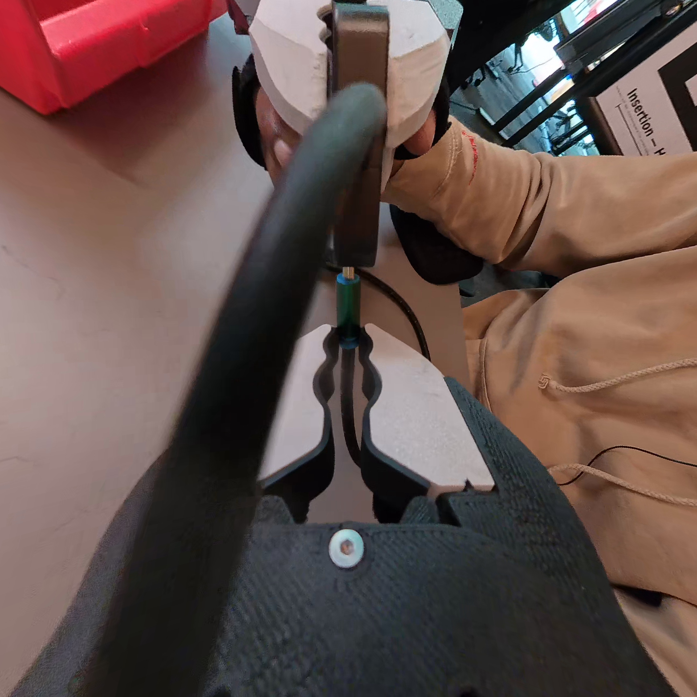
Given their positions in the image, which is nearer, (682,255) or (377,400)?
(377,400)

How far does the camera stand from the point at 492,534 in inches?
2.19

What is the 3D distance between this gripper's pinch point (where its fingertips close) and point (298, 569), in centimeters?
10.7

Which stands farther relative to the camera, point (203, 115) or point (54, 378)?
point (203, 115)

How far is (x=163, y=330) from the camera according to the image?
0.176 m

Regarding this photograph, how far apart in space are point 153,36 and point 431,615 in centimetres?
29.2

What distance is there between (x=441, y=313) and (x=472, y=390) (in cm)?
9.9

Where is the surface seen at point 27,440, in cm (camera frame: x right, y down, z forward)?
(-14.6, 4.2, 13.3)

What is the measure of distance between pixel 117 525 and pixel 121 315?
14.8cm

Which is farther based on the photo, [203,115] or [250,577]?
[203,115]

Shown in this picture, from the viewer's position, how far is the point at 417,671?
3.8cm

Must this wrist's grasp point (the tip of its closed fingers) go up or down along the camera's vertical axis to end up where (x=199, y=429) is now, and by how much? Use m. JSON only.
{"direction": "down", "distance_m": 0.022}

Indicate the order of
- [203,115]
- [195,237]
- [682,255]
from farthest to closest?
[682,255] → [203,115] → [195,237]

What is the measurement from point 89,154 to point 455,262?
34.1 centimetres

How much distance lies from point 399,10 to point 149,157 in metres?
0.177

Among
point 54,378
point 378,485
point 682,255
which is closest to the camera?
point 378,485

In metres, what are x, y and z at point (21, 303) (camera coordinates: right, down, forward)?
(-0.160, -0.022, 0.144)

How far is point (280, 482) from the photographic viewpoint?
65 millimetres

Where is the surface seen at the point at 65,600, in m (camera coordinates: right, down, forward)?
(-0.124, 0.110, 0.128)

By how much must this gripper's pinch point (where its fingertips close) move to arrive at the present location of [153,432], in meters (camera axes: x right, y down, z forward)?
(-0.107, 0.055, 0.017)

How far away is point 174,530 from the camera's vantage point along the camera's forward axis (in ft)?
0.182

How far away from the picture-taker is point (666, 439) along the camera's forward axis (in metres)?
0.257

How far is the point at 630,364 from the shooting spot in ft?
0.914

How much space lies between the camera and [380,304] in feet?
0.957

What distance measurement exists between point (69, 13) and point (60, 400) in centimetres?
18.6

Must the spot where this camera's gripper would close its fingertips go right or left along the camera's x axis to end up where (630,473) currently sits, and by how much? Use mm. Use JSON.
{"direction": "right", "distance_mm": 256}

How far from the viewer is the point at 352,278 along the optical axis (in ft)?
0.397
